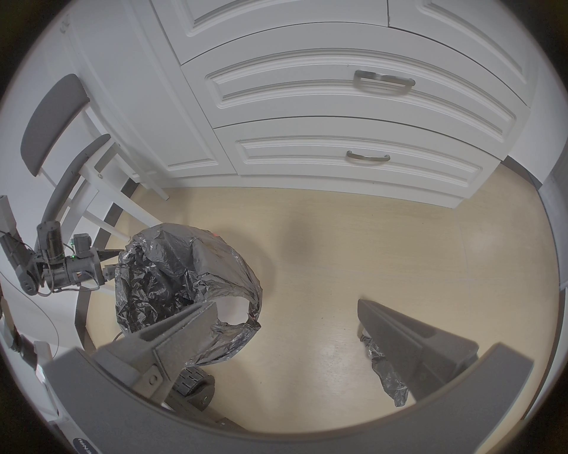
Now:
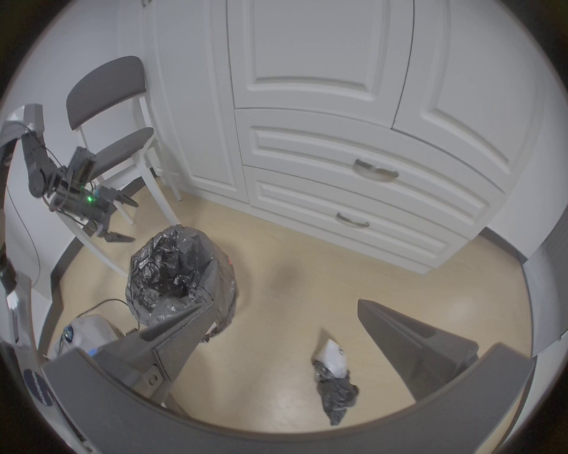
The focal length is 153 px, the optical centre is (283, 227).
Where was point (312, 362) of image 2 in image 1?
[360, 338]
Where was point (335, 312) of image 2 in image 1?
[372, 273]
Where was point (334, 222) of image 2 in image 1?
[345, 165]
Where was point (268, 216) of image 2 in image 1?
[263, 182]
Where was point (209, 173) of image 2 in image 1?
[182, 156]
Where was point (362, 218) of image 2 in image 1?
[378, 150]
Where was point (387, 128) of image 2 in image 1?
[383, 26]
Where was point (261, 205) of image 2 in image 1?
[251, 171]
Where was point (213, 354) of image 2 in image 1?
[247, 356]
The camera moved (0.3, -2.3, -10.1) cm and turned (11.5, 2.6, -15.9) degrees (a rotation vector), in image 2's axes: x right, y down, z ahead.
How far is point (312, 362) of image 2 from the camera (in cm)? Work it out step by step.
Match in image 1: (360, 338)
Lens distortion: too large to triangulate
Depth by eye ≈ 34.1 cm
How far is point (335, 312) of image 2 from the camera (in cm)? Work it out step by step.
Match in image 1: (372, 273)
Lens distortion: too large to triangulate
Depth by eye ≈ 43.5 cm
